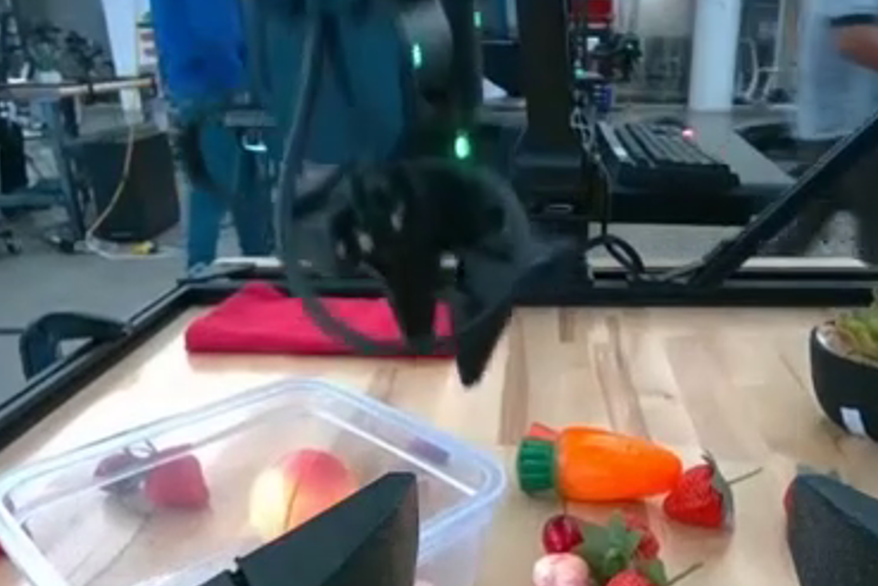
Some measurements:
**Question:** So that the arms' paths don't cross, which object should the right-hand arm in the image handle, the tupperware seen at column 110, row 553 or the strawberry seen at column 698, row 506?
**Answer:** The strawberry.

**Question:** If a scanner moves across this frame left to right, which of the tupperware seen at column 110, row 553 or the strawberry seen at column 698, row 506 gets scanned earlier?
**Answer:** The tupperware.

